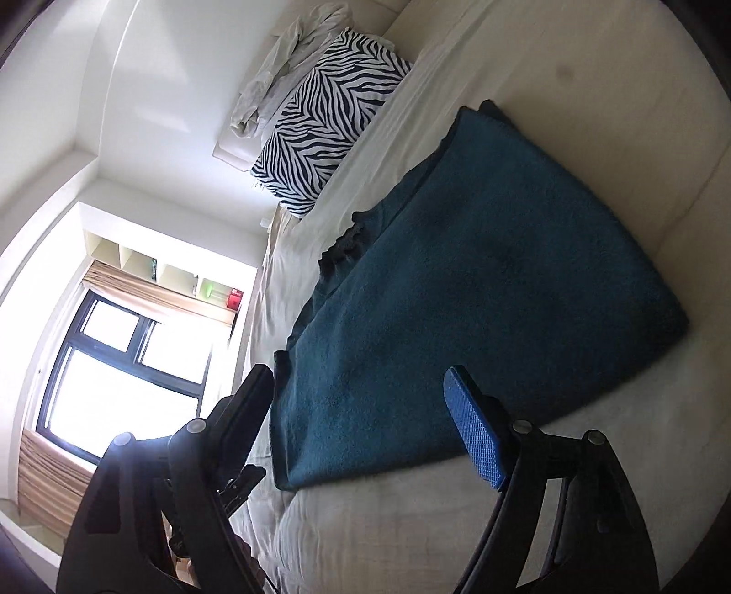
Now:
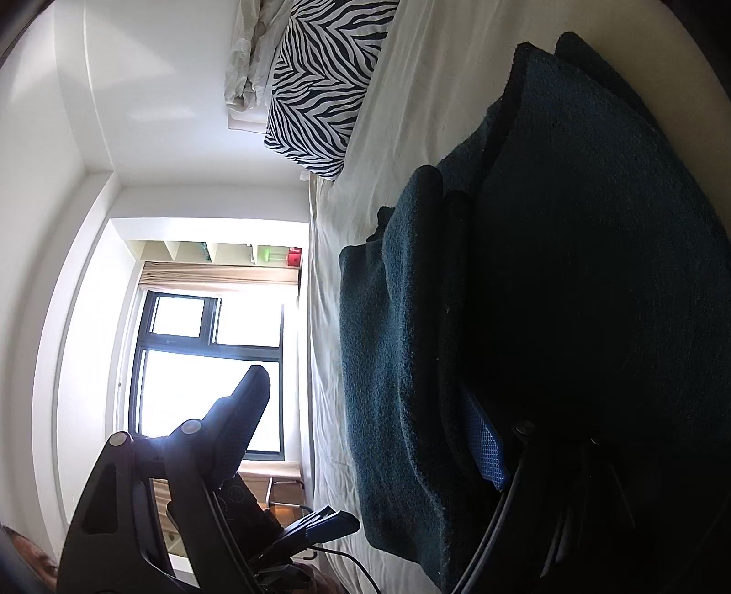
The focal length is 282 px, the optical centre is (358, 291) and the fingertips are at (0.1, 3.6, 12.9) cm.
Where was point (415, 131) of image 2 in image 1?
[391, 170]
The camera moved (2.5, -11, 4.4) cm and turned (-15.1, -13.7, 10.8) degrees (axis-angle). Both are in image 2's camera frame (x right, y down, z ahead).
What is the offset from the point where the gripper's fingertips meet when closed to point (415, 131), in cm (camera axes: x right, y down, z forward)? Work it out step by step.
Match in image 1: (391, 170)
Lens distortion: large, but it mostly cancels out here
With the camera's turn undone = (391, 170) rotated by (15.1, 13.7, -10.8) degrees = (438, 45)
Parallax in y = 45 − 131 = -86 px
Pixels from centre = 45 − 291 = -246 px
Depth = (focal length × move down − pixels from centre × move ahead) ÷ parallax = (282 × (-11) − (-246) × 4.4) ÷ (-86) = (-3102 − (-1082.4)) ÷ (-86) = -2019.6 ÷ (-86) = 23.5 cm
Right of the camera ≈ 5.5 cm
Down from the camera ≈ -15.4 cm
From the fingertips = (right, down, depth) − fingertips = (5.5, -15.4, 23.5) − (0.1, 3.6, 12.9) = (5.4, -19.0, 10.6) cm
Between the fingers? no
